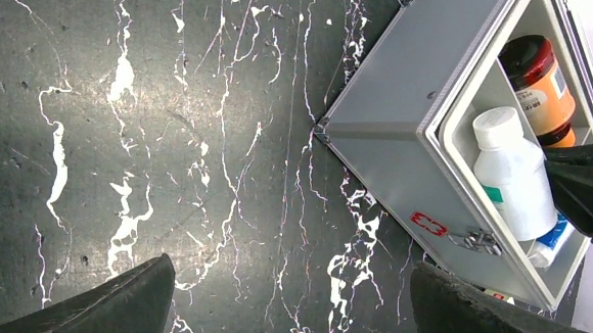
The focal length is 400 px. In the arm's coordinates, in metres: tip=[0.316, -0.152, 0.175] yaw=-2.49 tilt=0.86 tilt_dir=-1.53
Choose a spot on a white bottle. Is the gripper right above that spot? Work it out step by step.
White bottle: at (509, 168)
Spot straight below the gripper: (166, 205)
Offset right in the picture ≈ 0.210 m
Offset up in the picture ≈ 0.026 m
Picture right, in the arm's axes = (cos(yaw), sin(yaw)) = (cos(-2.49), sin(-2.49)) = (-0.795, -0.606)
Picture up, in the arm's axes = (-sin(yaw), cos(yaw)) = (0.606, -0.795)
Move = offset right * picture right + offset up * picture up = 0.210 * (-0.795, -0.606) + 0.026 * (0.606, -0.795) = (-0.151, -0.148) m
Target = tip + move = (0.316, -0.152) + (-0.151, -0.148) = (0.165, -0.300) m
Distance to move = sqrt((-0.151)^2 + (-0.148)^2) = 0.211 m
Lined up (within 0.02 m)? 0.211 >= 0.02, so no
